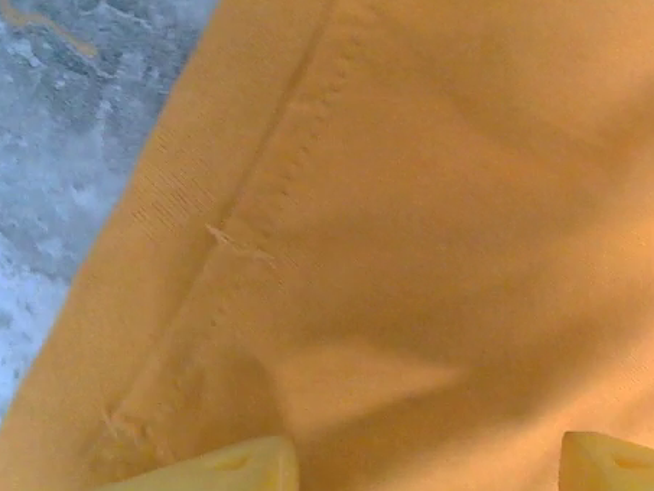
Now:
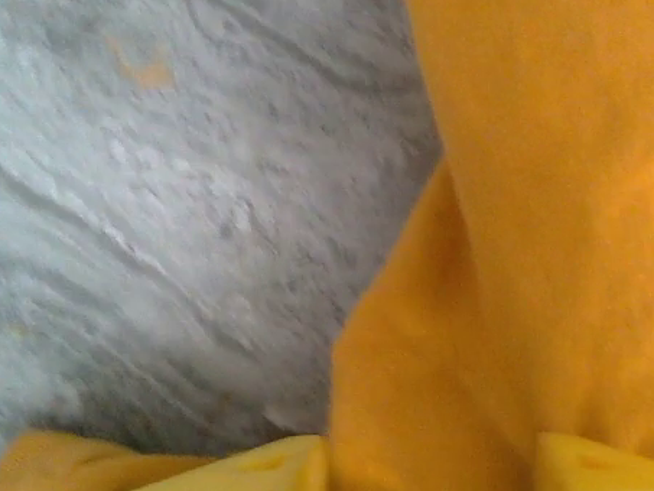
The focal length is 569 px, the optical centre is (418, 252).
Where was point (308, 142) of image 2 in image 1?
out of view
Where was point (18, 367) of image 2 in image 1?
out of view
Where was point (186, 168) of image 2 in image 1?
out of view
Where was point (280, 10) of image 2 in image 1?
out of view
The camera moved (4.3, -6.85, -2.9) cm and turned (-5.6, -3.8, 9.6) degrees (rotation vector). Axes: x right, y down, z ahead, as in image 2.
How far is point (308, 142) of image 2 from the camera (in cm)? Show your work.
Same point in image 1: out of view, so can't triangulate
Estimated depth ≈ 10.7 cm
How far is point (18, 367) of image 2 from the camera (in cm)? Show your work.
Same point in image 1: out of view, so can't triangulate
Estimated depth ≈ 11.0 cm
